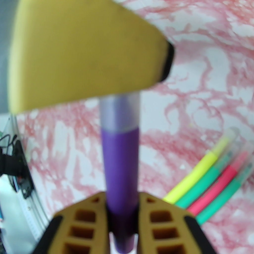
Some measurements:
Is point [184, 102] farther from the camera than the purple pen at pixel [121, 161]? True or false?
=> true
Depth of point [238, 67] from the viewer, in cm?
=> I'd say 18.1 cm.
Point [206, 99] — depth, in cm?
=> Somewhere near 19.9 cm.
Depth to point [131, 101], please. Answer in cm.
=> It's roughly 5.0 cm from the lens.
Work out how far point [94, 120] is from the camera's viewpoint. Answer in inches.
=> 11.6 in or so.
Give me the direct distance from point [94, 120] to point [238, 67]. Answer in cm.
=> Approximately 25.6 cm.
